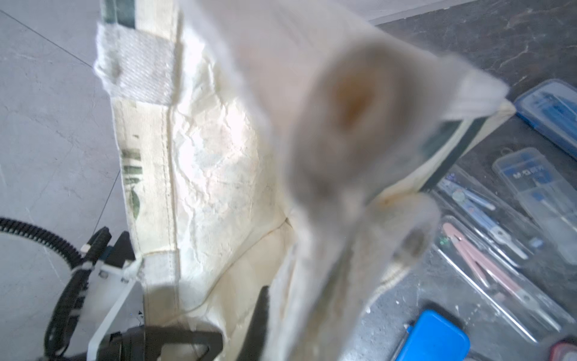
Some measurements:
is the blue case @ [433, 337] nearer to camera compared to pixel [426, 25]
Yes or no?
Yes
Pick the nearer of pixel [253, 340] and pixel [217, 198].
Pixel [253, 340]
Could you estimate how far pixel [499, 208] is from the camera?
26.7 cm
How far is pixel [435, 49] from me, looking through this camera?
36.4 cm
